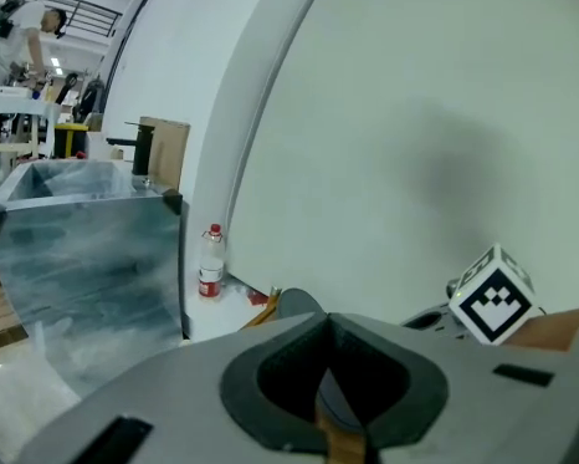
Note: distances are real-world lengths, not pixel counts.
Query: how far the spot at (199,248) from the spot at (199,138)
Tell me briefly.
Result: Best guess: 14.1 inches.
Query: What distance separates the spot at (286,46) from the camera? Answer in a sentence.
Result: Its depth is about 19.0 inches.
Query: Determine the distance from the spot at (349,281) to the spot at (446,218). Tell me briefly.
Result: Best guess: 12.9 inches.
Query: Find the distance between the spot at (446,218) and the camera. Tell me briefly.
Result: Looks like 14.6 inches.
